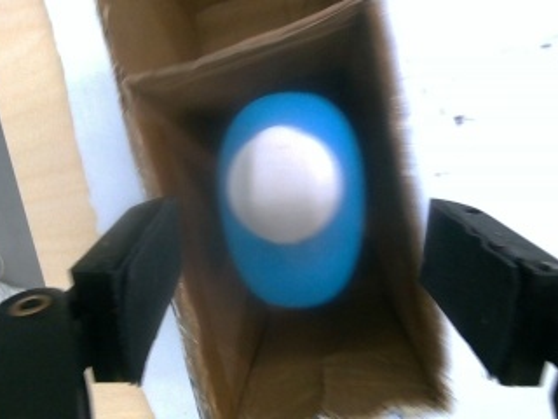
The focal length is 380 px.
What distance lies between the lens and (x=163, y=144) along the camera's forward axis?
15.6cm

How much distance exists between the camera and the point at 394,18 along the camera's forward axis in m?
0.281

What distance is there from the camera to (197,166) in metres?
0.193

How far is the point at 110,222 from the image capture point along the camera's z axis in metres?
0.317

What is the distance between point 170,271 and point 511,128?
11.03 inches

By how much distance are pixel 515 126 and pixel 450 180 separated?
0.058m

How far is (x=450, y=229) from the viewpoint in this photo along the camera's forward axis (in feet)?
0.294

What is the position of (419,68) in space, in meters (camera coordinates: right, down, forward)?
(0.103, -0.104, 0.282)

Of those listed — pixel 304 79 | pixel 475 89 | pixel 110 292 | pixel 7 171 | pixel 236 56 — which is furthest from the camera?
pixel 7 171

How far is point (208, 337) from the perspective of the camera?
15.8cm

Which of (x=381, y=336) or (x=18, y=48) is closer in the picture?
(x=381, y=336)

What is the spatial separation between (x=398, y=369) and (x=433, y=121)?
186mm

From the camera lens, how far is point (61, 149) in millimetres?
325

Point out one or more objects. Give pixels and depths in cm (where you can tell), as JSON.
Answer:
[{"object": "box", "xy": [182, 96], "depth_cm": 16.3}, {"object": "white cap", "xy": [286, 184]}]

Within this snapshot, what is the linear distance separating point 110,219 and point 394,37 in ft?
0.882

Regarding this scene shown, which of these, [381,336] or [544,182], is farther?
[544,182]

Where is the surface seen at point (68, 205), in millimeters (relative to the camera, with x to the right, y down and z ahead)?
(-189, -4, 330)

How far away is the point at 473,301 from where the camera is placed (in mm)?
84
